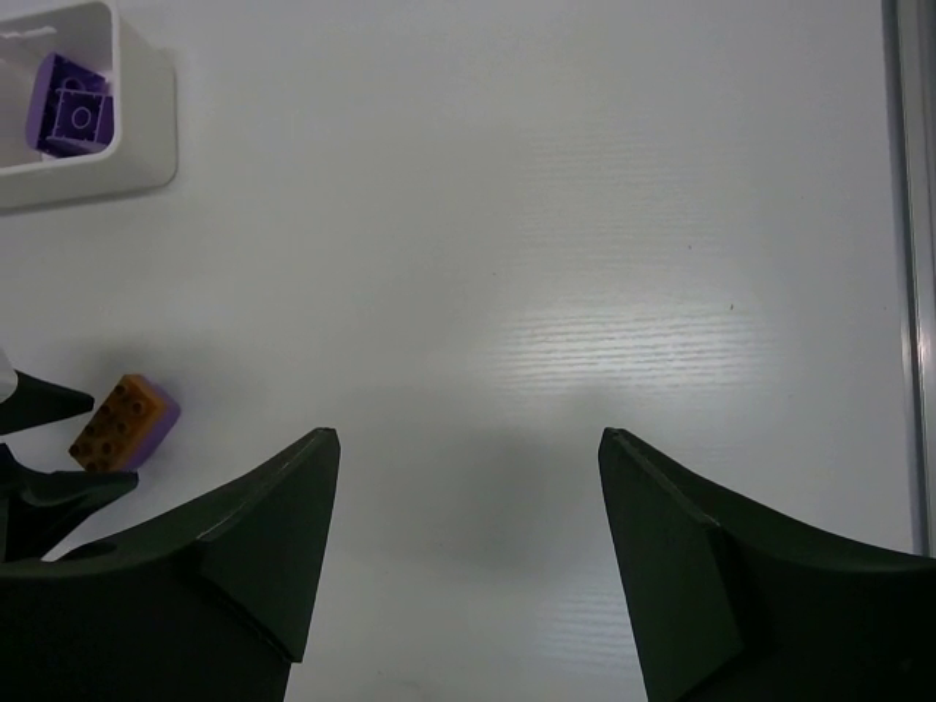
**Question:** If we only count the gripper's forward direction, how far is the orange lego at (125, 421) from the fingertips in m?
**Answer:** 0.115

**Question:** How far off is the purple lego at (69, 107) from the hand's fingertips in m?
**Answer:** 0.369

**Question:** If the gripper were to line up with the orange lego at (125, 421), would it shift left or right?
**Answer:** left

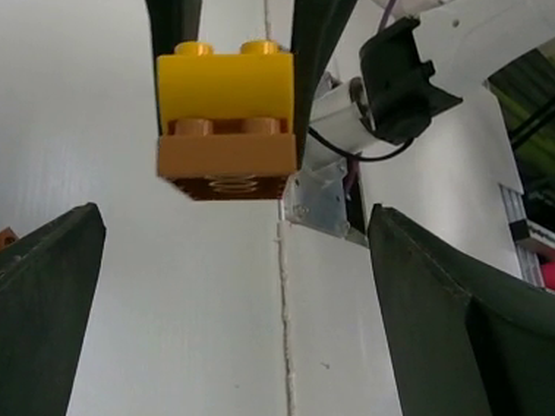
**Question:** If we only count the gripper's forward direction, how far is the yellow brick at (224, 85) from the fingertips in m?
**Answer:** 0.017

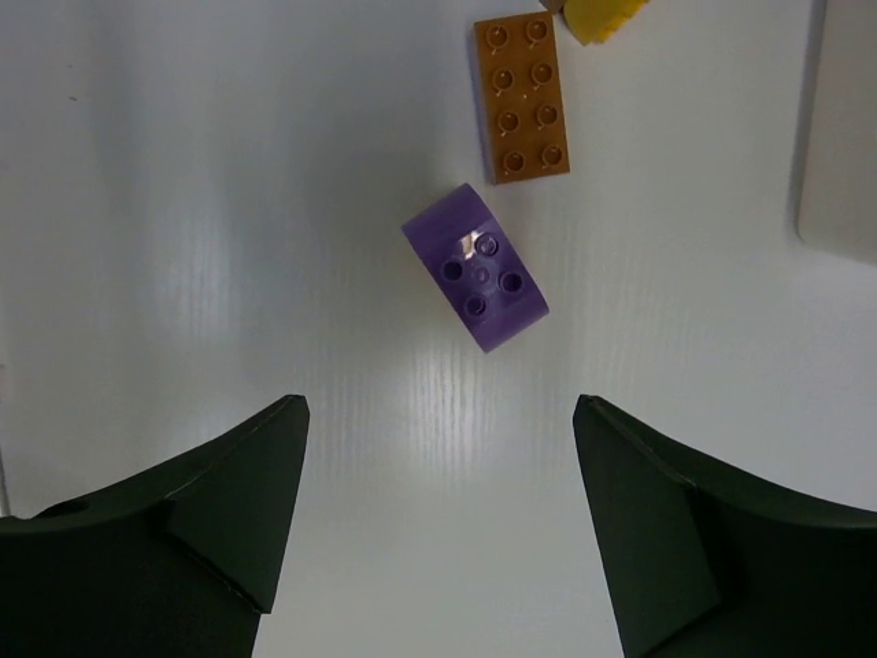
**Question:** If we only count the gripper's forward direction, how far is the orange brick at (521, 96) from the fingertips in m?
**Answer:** 0.132

